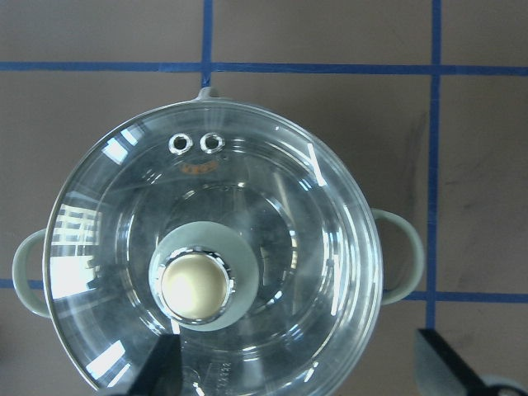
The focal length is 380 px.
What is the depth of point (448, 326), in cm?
40.2
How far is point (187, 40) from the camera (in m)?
0.409
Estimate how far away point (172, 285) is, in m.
0.213
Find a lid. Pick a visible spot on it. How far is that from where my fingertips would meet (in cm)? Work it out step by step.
Where the fingertips would meet: pixel (294, 338), depth ≈ 16.0 cm
Lid: pixel (136, 210), depth ≈ 32.5 cm
Forward = object depth − fingertip depth = 32.5 − 16.0 = 16.5 cm
Right of the fingertips ≈ -12.4 cm
Down from the fingertips ≈ -4.7 cm
Total distance = √(forward² + right² + down²) = √(16.5² + (-12.4)² + (-4.7)²) = 21.2 cm
